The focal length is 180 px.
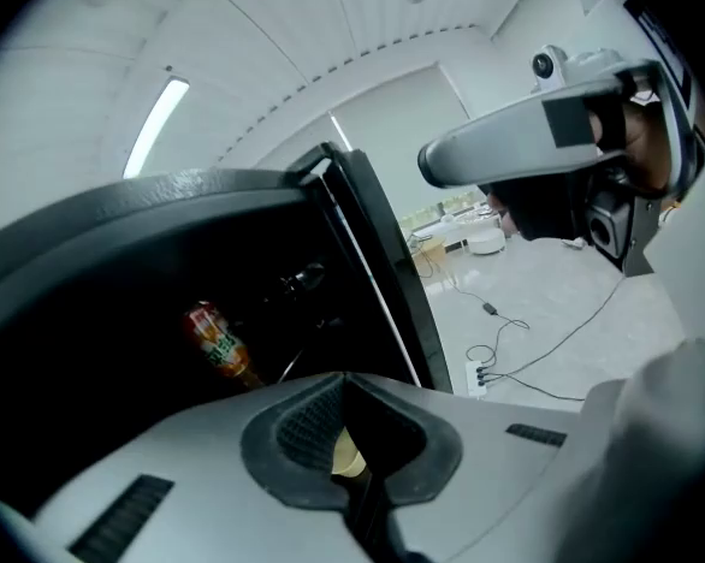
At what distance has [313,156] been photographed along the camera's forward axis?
176 mm

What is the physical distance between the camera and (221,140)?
6.766 feet

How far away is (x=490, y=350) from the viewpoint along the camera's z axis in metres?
1.57

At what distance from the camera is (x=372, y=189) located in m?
0.20

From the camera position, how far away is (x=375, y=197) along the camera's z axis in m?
0.20

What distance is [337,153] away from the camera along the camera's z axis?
17.3cm

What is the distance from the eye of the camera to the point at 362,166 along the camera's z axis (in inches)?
7.40

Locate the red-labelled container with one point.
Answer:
(217, 344)

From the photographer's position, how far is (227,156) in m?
2.59
